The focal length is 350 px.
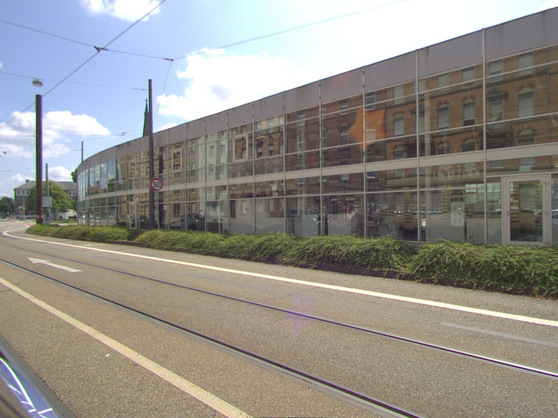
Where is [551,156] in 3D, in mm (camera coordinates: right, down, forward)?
(7905, -1485, 9768)

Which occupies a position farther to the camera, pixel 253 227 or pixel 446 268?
pixel 253 227

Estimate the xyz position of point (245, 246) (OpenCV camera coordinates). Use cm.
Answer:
(-109, 119, 1143)

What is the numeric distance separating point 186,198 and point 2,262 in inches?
454

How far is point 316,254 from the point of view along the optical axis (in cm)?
945

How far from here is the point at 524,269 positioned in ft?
20.4

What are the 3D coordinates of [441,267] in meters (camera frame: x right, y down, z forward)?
(3.40, 1.19, 7.15)

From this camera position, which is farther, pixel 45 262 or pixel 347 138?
pixel 347 138

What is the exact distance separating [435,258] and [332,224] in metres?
8.08

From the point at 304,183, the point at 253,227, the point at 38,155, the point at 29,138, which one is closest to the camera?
the point at 304,183

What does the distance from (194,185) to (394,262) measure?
53.6ft

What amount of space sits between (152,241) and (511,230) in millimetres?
13845

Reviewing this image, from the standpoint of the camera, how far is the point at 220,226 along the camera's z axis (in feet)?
72.1

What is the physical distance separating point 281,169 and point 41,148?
2876 cm

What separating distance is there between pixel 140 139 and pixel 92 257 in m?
16.7

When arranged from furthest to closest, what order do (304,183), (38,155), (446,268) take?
(38,155)
(304,183)
(446,268)

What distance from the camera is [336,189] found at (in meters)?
20.3

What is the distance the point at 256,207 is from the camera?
60.9ft

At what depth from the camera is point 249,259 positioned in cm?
1095

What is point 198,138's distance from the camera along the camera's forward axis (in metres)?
21.7

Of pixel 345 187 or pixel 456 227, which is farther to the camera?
pixel 345 187

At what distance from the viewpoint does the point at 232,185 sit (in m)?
19.5

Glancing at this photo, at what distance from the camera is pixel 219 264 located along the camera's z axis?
10.3 m
